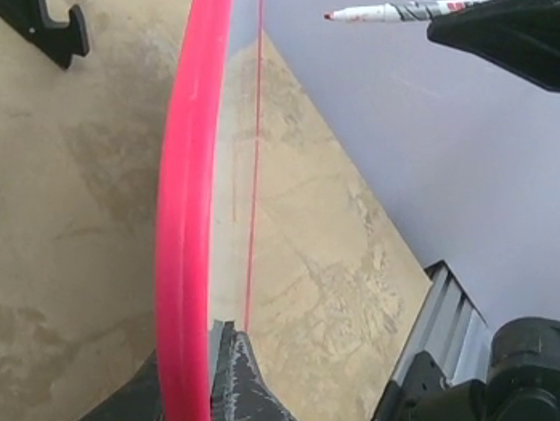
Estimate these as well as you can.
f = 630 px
Query: Is the distance from the camera to the spot at <458, 225> smaller than the distance from the camera to the spot at <307, 346>?
Result: nope
Query: Which is closest to the camera between the spot at <555, 302> and the spot at <271, 290>? Tell me briefly.
Result: the spot at <271, 290>
Query: From where the camera sits, does the spot at <60, 235> lie nearer than the spot at <514, 301>?
Result: yep
Query: Quick sanity check: the spot at <326, 304> more than 10 inches out from the camera?
Result: yep
